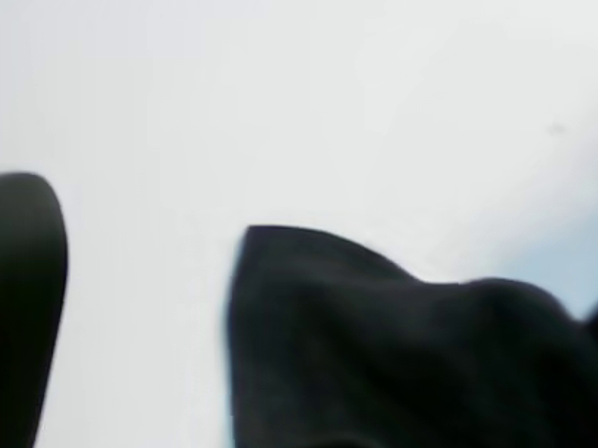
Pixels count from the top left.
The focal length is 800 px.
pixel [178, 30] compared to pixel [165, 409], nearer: Pixel [165, 409].
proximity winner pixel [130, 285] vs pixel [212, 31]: Pixel [130, 285].
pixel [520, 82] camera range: 0.20 m.
